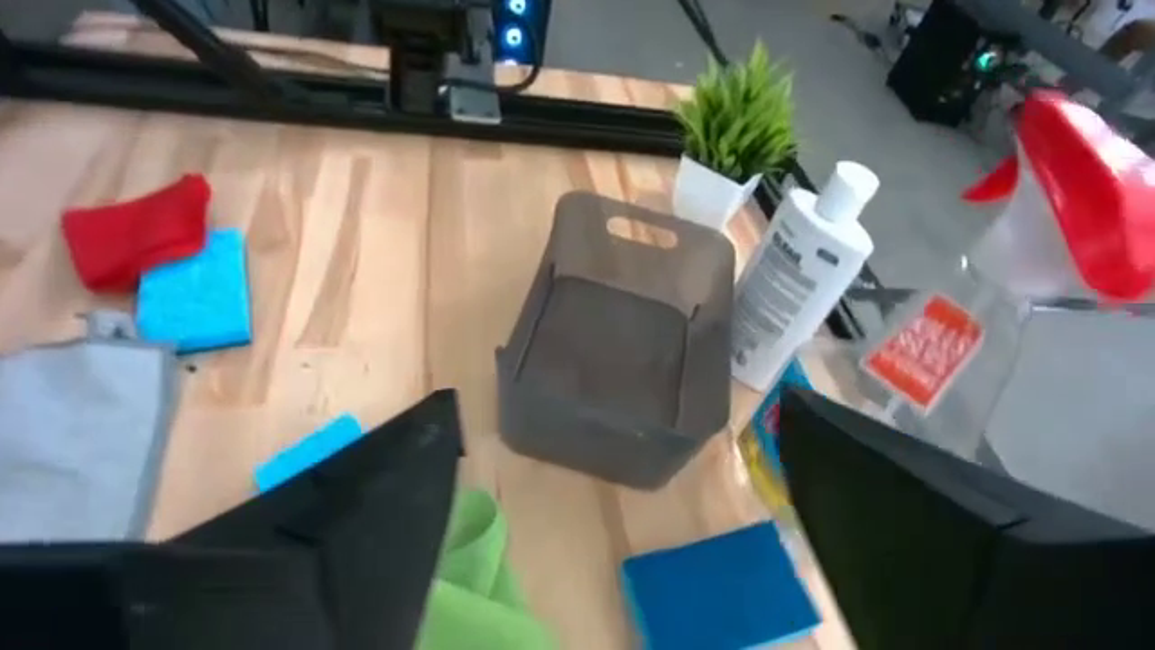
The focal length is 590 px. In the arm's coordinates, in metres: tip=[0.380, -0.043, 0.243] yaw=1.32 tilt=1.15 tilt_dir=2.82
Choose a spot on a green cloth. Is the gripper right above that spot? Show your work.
Green cloth: pixel (479, 620)
Spot straight below the gripper: below the image
Error right in the image: about -0.022 m
Error up in the image: about 0.033 m
Image right, in the arm's axes = (cos(yaw), sin(yaw)) = (cos(1.32), sin(1.32)) = (0.248, 0.969)
Image up, in the arm's axes = (-sin(yaw), cos(yaw)) = (-0.969, 0.248)
Move = error right * image right + error up * image up = -0.022 * (0.248, 0.969) + 0.033 * (-0.969, 0.248) = (-0.037, -0.013) m
Goal = tip + move = (0.380, -0.043) + (-0.037, -0.013) = (0.343, -0.056) m
Length of the move = sqrt((-0.037)^2 + (-0.013)^2) = 0.039 m
Lined up (within 0.02 m)? 0.039 >= 0.02, so no
